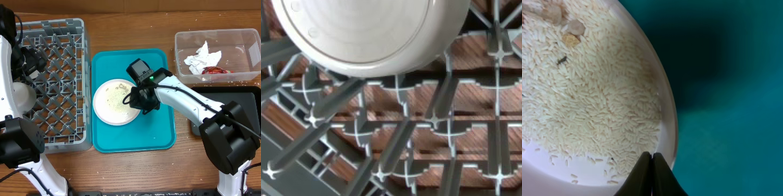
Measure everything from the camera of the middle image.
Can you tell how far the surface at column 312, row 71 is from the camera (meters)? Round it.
~0.29 meters
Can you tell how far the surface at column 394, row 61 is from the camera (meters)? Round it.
~0.19 meters
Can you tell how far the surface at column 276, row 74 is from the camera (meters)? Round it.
~0.31 meters
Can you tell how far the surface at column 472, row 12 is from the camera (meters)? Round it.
~0.25 meters
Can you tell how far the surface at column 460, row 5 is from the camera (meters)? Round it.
~0.19 meters
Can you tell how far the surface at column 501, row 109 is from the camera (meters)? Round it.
~0.27 meters
